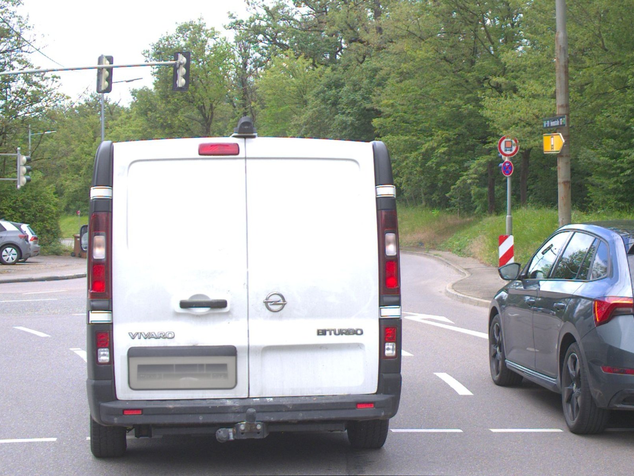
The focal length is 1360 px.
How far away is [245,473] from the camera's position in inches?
312

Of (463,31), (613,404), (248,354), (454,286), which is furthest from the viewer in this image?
(463,31)

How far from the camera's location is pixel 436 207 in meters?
66.2

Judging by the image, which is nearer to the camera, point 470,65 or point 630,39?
point 630,39

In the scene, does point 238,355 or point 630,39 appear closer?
point 238,355

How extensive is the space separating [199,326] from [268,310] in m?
0.38

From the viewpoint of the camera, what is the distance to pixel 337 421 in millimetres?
7414

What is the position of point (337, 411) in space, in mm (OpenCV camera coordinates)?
(110, 946, 7477)

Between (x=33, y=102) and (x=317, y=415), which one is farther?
(x=33, y=102)

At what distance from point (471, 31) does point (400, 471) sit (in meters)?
54.1

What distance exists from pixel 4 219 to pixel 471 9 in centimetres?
2121

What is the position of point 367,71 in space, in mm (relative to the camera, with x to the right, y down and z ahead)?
(2734, -8852, 72949)

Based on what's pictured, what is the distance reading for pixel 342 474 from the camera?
7915 millimetres

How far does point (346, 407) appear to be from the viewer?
753 centimetres

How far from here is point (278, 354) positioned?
743 centimetres

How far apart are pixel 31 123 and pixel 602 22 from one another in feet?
98.0

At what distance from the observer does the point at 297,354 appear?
7.44 meters

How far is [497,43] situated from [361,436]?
163ft

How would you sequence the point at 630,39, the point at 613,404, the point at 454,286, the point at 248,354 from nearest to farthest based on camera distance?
the point at 248,354 < the point at 613,404 < the point at 454,286 < the point at 630,39

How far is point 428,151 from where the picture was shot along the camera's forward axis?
2145 inches

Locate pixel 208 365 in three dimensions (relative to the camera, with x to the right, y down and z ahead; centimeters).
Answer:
(-59, 69, 738)

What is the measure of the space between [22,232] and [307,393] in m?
39.5

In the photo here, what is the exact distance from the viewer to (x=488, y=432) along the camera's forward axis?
944 cm
